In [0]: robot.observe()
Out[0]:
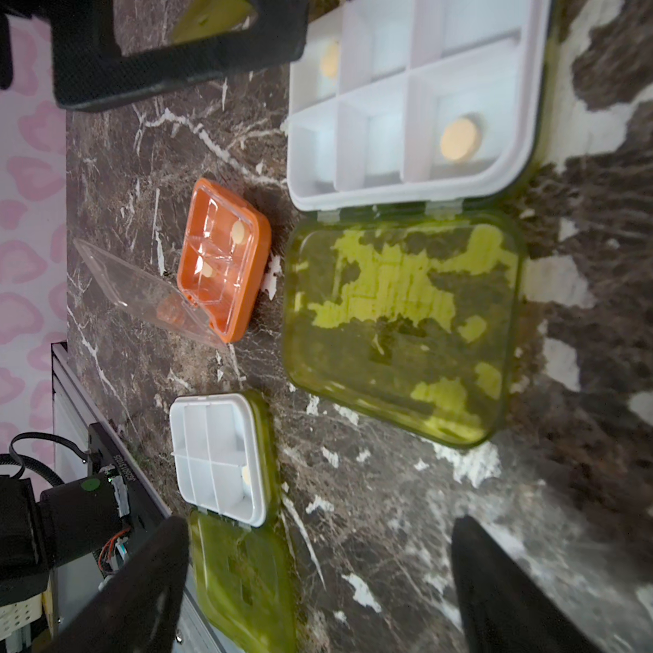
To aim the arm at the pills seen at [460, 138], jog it 43mm right and 86mm up.
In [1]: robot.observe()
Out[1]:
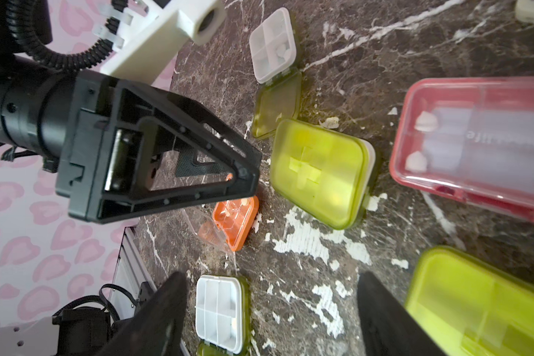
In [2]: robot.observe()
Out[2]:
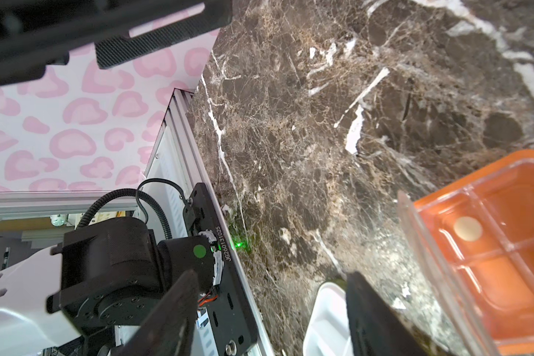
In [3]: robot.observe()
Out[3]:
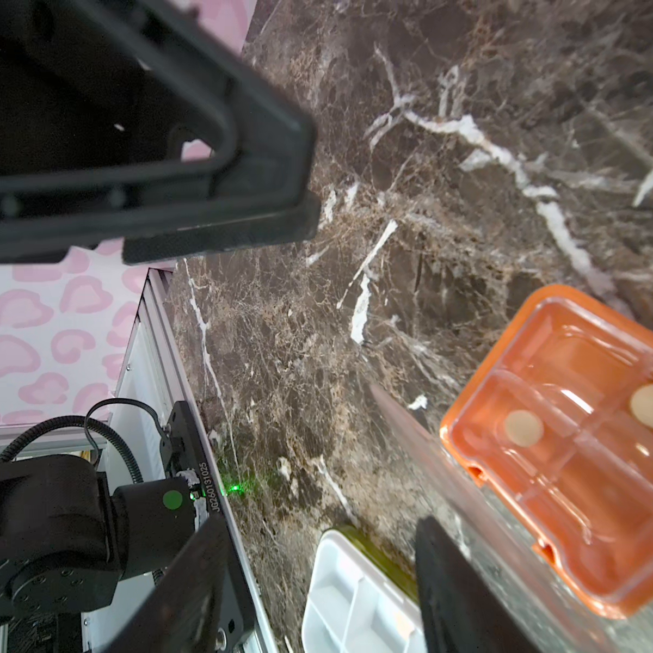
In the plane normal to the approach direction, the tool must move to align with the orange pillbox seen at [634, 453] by 86mm right and 15mm up.
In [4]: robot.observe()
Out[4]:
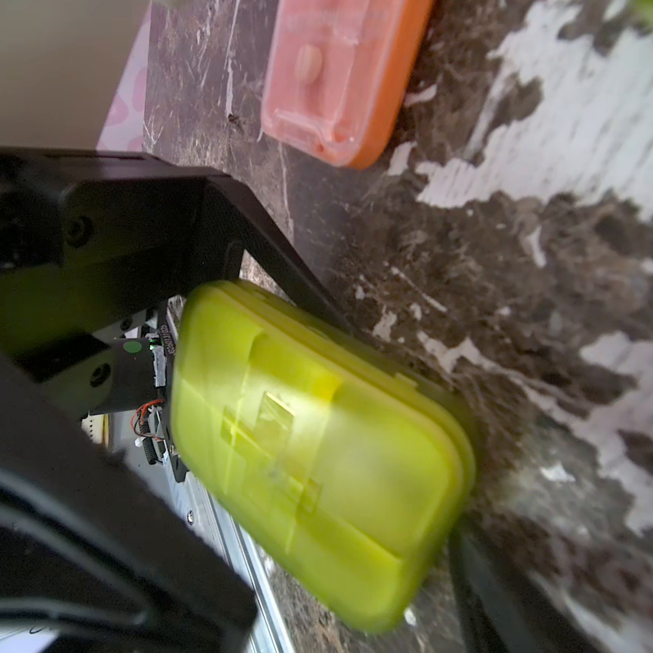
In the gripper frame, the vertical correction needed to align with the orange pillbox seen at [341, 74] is 102mm up.
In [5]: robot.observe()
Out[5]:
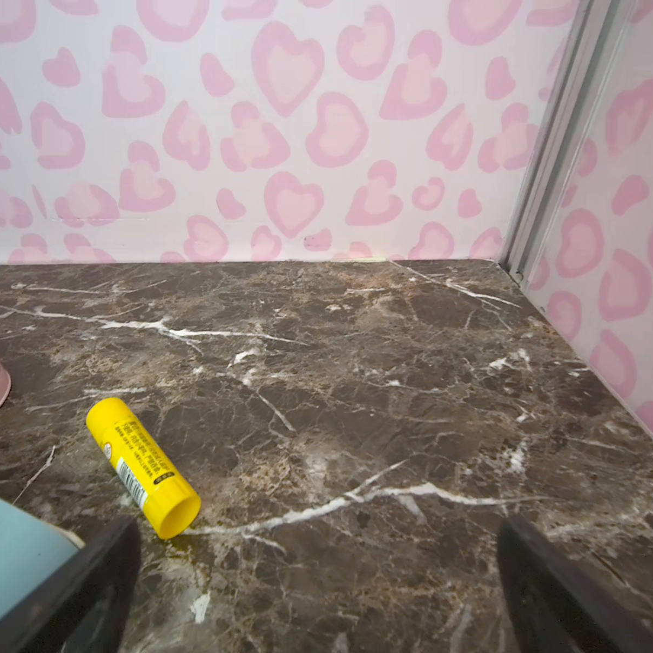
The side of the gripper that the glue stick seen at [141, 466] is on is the left.
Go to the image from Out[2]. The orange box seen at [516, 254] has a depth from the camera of 112mm.
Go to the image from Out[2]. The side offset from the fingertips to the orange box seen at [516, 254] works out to 111mm right.
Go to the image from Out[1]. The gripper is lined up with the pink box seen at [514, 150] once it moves 124mm right and 29mm up.
